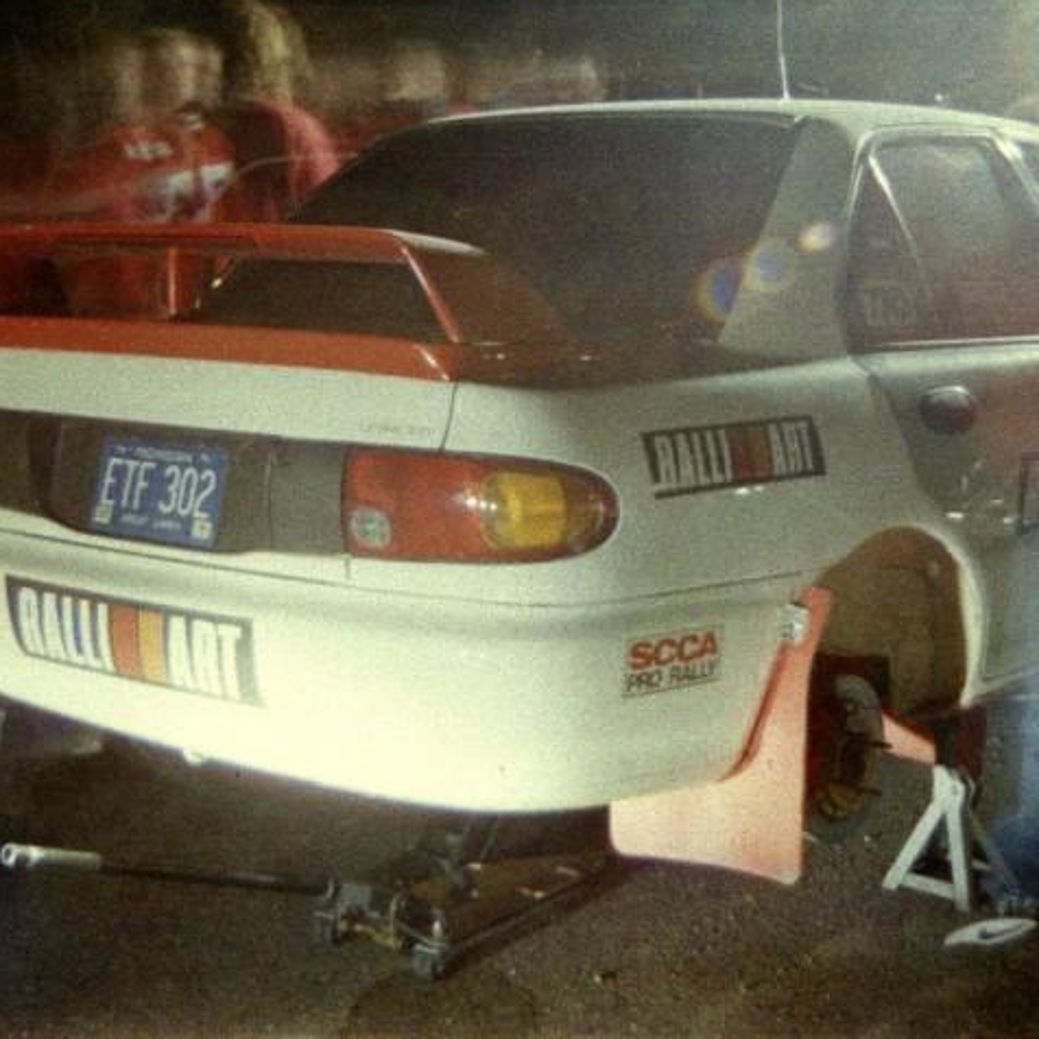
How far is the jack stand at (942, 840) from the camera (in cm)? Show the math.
Endpoints: (944, 764), (888, 891)
Real span ≈ 27.6 cm
Span in pixels = √((944 − 888)² + (891 − 764)²) = 139 px
Focal length ≈ 1890 px
Depth = focal length × real span / span in pixels = 1890 × 27.6 / 139 = 375.3 cm
